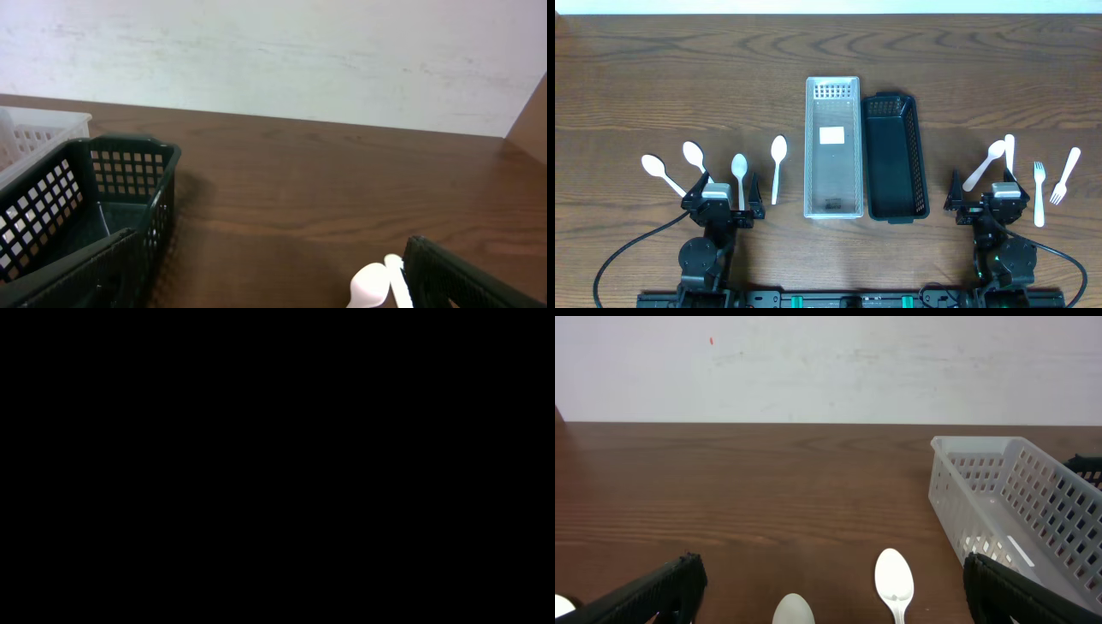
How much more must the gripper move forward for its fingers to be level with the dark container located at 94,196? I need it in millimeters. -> About 207 millimetres
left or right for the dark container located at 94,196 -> Left
